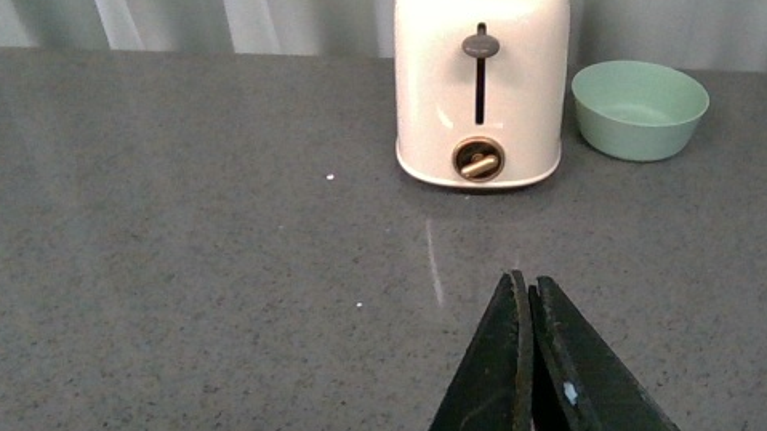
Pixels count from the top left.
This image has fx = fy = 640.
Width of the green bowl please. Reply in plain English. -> The real width of the green bowl is roughly 116 mm.
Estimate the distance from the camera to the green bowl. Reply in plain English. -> Relative to the camera, the green bowl sits at a depth of 625 mm.
